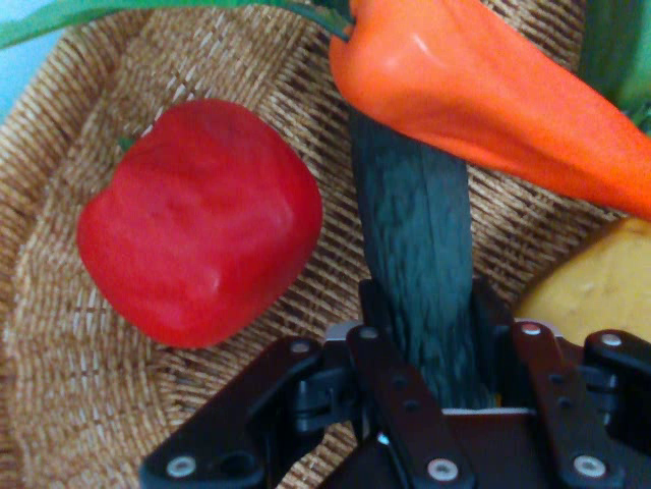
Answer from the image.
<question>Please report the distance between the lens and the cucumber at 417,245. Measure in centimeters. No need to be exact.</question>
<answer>17 centimeters.</answer>
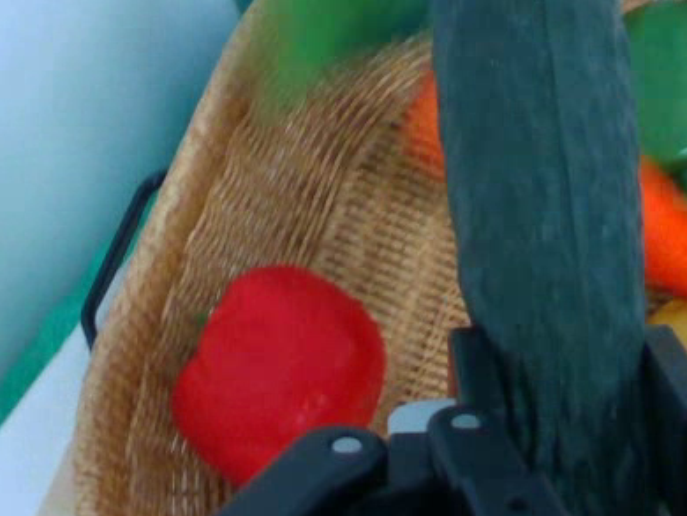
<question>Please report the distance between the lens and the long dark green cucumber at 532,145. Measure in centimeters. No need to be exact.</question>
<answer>16 centimeters.</answer>
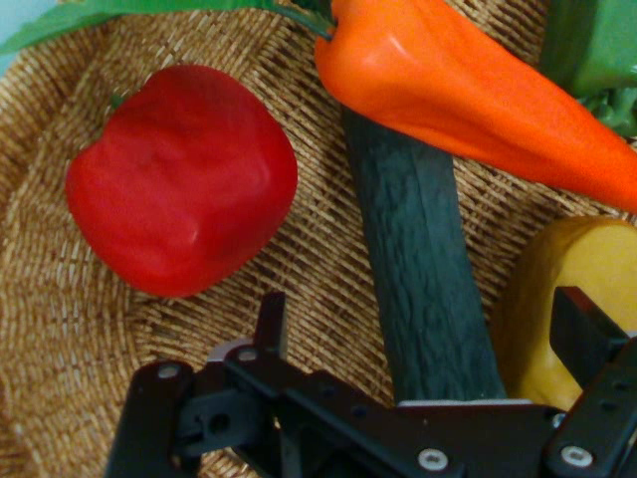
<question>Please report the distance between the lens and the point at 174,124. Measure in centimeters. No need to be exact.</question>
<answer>19 centimeters.</answer>
